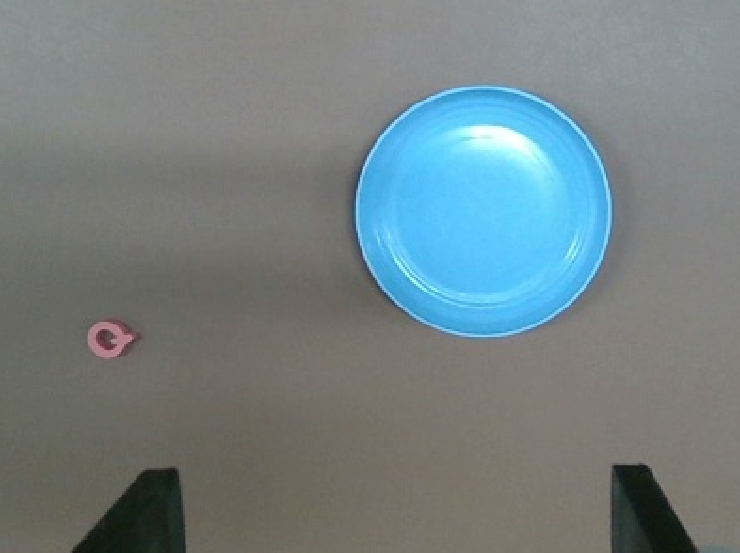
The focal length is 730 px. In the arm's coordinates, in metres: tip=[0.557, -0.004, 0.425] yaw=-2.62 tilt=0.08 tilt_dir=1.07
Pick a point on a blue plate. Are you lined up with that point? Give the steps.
Blue plate: at (482, 204)
Going straight down, the gripper lands at: (463, 203)
Offset right in the image ≈ 0.016 m
Offset up in the image ≈ -0.001 m
Image right, in the arm's axes = (cos(yaw), sin(yaw)) = (cos(-2.62), sin(-2.62)) = (-0.867, -0.498)
Image up, in the arm's axes = (-sin(yaw), cos(yaw)) = (0.498, -0.867)
Move = offset right · image right + offset up · image up = 0.016 · (-0.867, -0.498) + (-0.001) · (0.498, -0.867) = (-0.014, -0.007) m
Target = tip + move = (0.557, -0.004) + (-0.014, -0.007) = (0.543, -0.011) m
Distance to move = √((-0.014)² + (-0.007)²) = 0.016 m
Lined up (within 0.02 m)? 0.016 < 0.02, so yes
